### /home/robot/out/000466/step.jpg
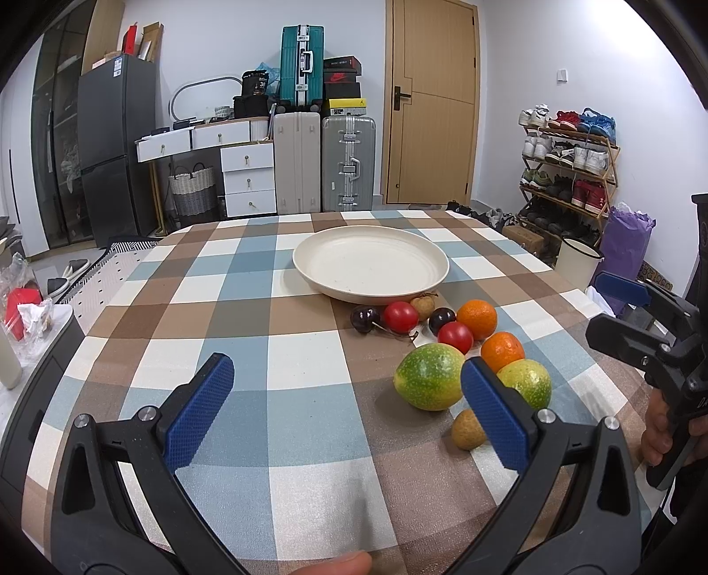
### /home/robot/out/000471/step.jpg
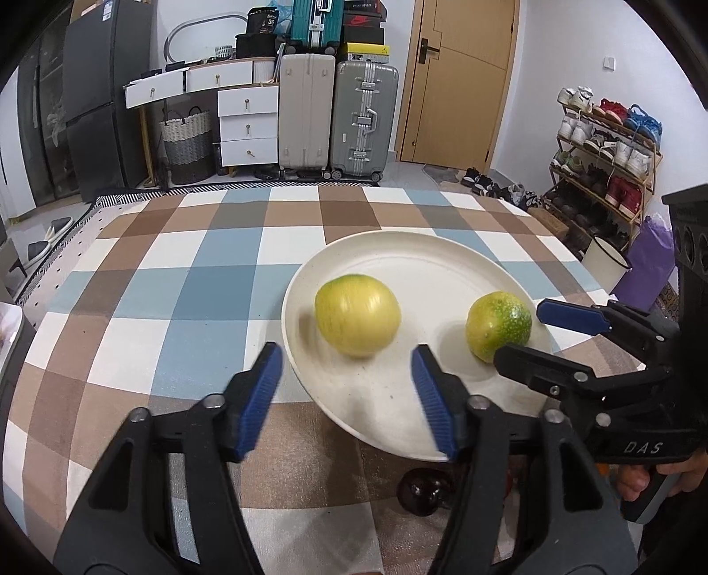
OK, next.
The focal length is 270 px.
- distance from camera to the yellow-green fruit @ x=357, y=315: 5 inches.
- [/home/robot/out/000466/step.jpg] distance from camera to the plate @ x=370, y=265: 14 inches.
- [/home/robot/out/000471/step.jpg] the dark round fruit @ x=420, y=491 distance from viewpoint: 4 inches.
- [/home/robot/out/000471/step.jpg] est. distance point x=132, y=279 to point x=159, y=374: 5 inches.
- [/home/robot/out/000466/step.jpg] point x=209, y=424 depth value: 3 inches.
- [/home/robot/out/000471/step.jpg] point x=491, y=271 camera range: 9 inches.
